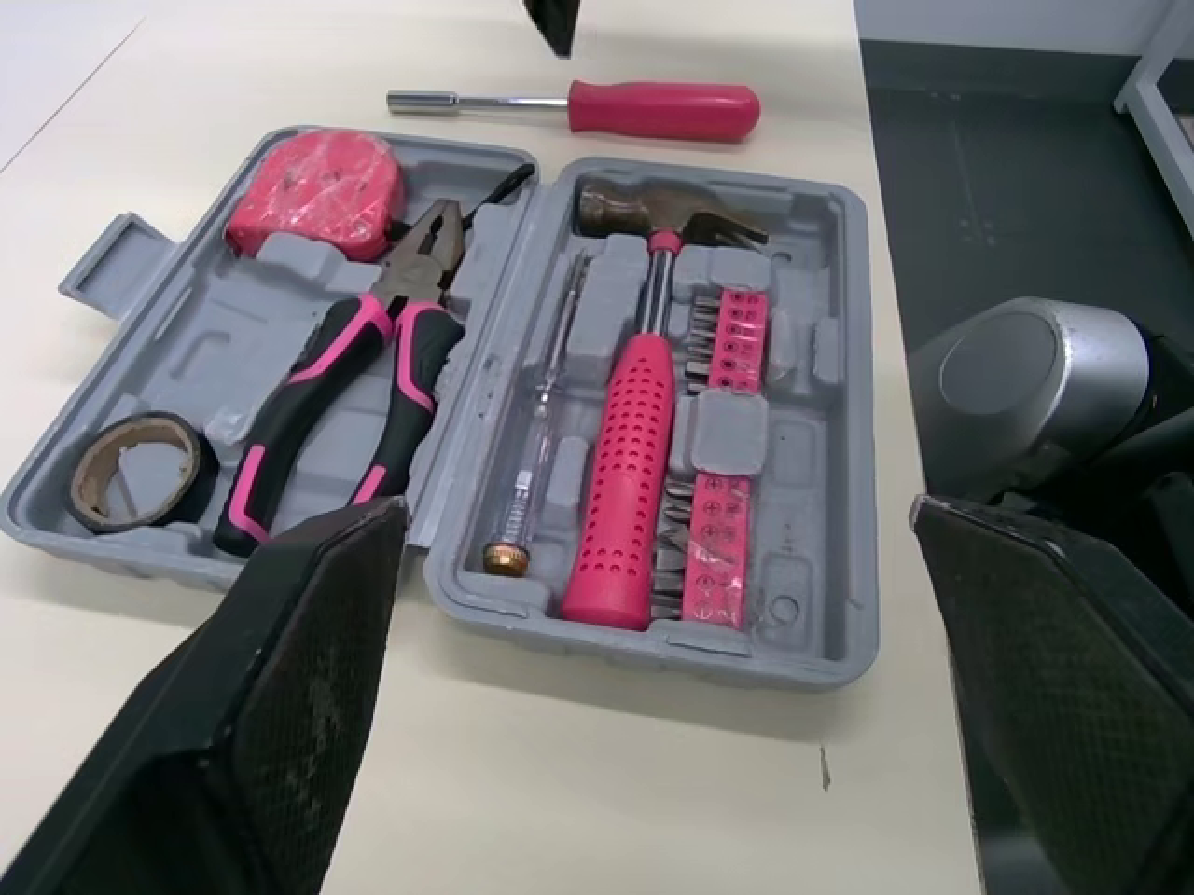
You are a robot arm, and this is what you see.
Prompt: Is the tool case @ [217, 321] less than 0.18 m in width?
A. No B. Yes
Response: B

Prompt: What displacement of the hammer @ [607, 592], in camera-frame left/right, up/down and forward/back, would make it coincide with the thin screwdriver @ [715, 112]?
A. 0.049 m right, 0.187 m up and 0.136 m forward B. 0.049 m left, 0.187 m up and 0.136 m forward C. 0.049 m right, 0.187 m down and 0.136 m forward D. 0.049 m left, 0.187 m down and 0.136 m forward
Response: A

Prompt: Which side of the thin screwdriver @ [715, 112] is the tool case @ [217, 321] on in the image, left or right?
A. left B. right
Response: A

